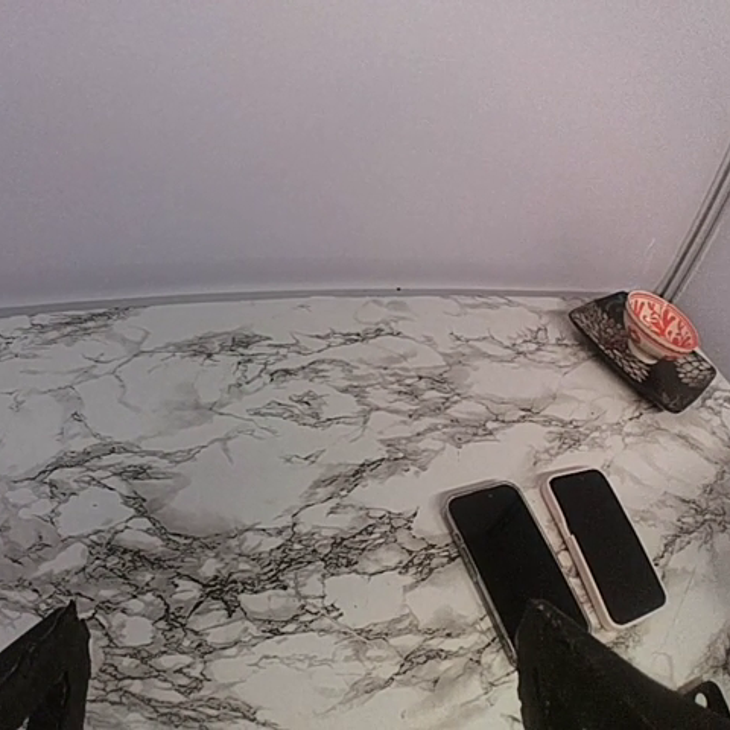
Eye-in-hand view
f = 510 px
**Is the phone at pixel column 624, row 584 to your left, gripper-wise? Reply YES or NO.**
NO

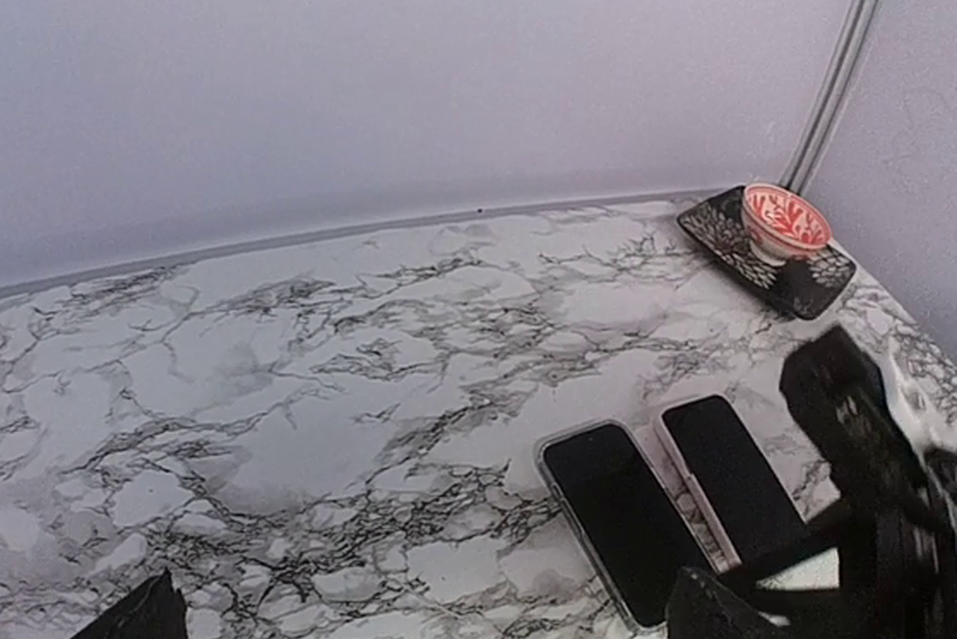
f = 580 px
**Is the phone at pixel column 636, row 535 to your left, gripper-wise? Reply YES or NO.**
NO

